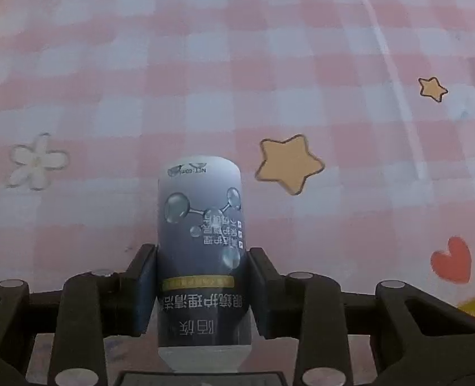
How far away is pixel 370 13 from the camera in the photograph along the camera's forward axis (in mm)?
269

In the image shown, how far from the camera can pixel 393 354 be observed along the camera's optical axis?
72 mm

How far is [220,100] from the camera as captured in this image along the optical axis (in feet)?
0.78

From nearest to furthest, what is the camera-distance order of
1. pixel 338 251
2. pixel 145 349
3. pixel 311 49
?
pixel 145 349
pixel 338 251
pixel 311 49

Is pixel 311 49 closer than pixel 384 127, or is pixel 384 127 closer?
pixel 384 127

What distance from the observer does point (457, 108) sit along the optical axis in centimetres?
23.3

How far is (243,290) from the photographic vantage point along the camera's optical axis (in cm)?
12.5

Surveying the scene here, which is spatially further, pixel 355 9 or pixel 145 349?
pixel 355 9

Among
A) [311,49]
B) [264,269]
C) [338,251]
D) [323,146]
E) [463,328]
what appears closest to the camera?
[463,328]

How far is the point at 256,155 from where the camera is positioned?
0.722ft

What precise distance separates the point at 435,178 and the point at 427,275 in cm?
5.5

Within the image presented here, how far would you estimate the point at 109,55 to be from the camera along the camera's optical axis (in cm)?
25.5

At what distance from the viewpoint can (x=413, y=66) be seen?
247mm

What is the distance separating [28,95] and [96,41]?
6.0 cm

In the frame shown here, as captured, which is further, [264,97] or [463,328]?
[264,97]

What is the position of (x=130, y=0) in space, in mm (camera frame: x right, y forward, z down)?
(-77, 280, -141)

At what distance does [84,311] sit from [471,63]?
0.28 meters

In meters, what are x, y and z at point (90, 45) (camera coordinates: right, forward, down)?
(-0.099, 0.259, -0.099)

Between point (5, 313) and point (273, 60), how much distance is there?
217 mm

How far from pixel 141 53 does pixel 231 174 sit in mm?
154

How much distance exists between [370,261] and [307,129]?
0.260 ft

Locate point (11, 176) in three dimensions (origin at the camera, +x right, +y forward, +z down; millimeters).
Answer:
(-129, 216, -8)

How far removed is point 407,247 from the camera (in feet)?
0.64
